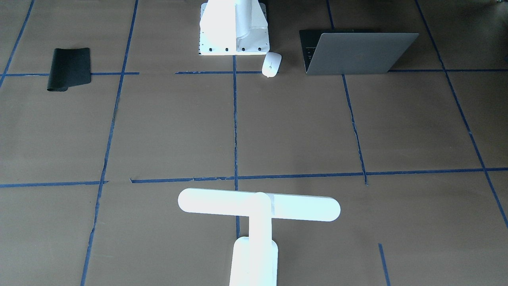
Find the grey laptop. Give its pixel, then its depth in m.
(328, 51), 0.877 m
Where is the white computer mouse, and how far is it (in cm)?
(271, 63), 99.2 cm
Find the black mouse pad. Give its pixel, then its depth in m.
(69, 67), 0.975 m
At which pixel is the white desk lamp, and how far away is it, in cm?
(255, 258), 42.3 cm
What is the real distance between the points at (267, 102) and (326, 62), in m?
0.24
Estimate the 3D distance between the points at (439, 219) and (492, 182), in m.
0.23
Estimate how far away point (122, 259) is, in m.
0.73
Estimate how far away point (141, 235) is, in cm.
75.6
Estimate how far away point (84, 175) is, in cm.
81.7
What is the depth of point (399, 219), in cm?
80.8
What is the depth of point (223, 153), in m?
0.87
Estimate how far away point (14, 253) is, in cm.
72.5
